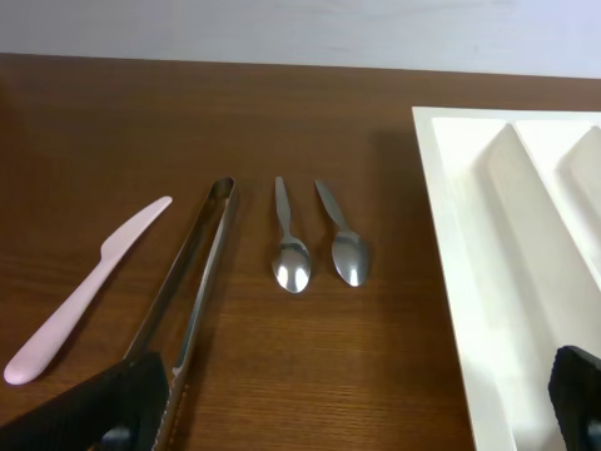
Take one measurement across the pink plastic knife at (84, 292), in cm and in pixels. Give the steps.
Physical span: about 17.0 cm
Endpoints: (11, 385), (160, 197)
Span in the image = sqrt((160 - 11)^2 + (385 - 197)^2) = 240 px
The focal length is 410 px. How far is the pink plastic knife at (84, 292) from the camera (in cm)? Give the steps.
Depth = focal length * physical span / span in the image = 410 * 17.0 / 240 = 29.0 cm
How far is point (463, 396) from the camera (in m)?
0.194
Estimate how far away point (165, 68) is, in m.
0.556
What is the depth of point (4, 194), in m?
0.354
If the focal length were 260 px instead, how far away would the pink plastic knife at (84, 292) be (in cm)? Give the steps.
Depth = focal length * physical span / span in the image = 260 * 17.0 / 240 = 18.4 cm
